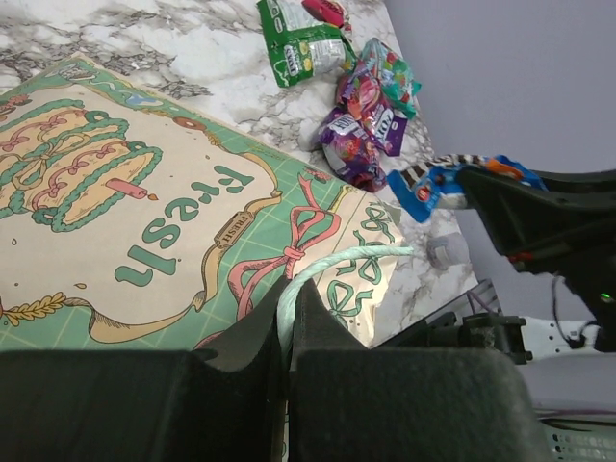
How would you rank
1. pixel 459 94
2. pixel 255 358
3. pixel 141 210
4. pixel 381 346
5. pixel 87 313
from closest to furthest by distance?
pixel 255 358
pixel 87 313
pixel 141 210
pixel 381 346
pixel 459 94

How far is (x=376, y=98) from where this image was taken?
26.16 inches

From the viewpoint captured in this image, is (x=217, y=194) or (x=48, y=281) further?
(x=217, y=194)

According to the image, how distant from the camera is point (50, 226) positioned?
160mm

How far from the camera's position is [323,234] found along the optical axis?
0.591 ft

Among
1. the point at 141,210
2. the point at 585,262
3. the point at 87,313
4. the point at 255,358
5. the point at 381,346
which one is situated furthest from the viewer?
the point at 381,346

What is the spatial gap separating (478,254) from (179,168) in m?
0.80

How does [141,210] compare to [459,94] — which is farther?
[459,94]

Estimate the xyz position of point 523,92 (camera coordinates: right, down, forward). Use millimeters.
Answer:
(422, -286, 744)

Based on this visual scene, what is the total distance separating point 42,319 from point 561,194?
326 mm

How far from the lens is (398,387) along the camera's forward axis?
3.1 cm

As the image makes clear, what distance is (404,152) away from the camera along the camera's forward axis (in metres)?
0.75

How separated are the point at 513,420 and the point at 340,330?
61mm

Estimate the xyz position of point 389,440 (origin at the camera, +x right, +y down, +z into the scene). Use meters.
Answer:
(0.006, 0.016, 0.029)

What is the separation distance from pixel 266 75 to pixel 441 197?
1.107ft

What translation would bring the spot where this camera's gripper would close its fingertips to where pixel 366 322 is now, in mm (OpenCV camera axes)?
(30, 17, 7)

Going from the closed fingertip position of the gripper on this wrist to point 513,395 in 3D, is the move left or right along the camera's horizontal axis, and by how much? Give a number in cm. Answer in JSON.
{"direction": "right", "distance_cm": 2.4}

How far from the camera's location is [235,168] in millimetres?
203

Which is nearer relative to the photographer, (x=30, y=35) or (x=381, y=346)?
(x=30, y=35)

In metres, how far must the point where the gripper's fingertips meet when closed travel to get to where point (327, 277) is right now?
0.01

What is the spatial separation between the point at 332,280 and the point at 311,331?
69mm

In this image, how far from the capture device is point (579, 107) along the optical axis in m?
0.69

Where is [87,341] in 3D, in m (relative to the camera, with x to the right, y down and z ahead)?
(-0.081, 0.038, 0.134)

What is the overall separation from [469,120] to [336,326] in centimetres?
85.0

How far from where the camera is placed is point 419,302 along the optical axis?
0.65 m

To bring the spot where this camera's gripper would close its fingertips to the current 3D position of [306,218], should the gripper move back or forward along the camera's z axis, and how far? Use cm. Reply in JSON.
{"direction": "forward", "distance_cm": 3.7}

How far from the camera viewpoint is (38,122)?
20.2 cm
